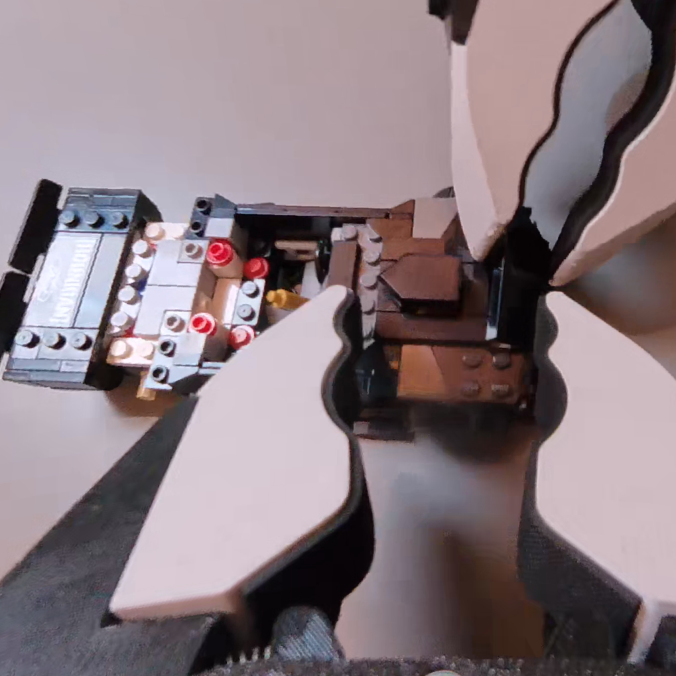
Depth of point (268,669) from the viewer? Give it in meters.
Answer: 0.054 m.
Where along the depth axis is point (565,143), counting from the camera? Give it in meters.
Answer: Approximately 0.191 m.
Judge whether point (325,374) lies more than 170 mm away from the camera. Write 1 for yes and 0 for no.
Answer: 0
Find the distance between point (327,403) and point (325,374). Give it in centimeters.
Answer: Approximately 0.8 cm.
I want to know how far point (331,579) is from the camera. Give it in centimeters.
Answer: It's about 7.3 cm away.
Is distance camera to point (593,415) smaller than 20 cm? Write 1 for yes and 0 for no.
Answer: 1
